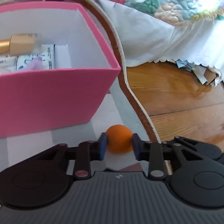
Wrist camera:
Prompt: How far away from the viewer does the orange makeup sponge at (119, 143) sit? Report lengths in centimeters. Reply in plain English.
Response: The orange makeup sponge at (119, 143) appears at a camera distance of 14.9 cm.

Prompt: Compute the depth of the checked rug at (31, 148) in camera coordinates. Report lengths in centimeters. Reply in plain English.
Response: The checked rug at (31, 148) has a depth from the camera of 13.7 cm.

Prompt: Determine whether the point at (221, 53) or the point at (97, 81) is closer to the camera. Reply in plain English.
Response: Of the point at (221, 53) and the point at (97, 81), the lower depth value goes to the point at (97, 81).

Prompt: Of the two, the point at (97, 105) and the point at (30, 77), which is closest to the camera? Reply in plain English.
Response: Out of the point at (97, 105) and the point at (30, 77), closest to the camera is the point at (30, 77).

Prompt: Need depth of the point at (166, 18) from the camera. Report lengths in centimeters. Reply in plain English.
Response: In this image, the depth of the point at (166, 18) is roughly 21.3 cm.

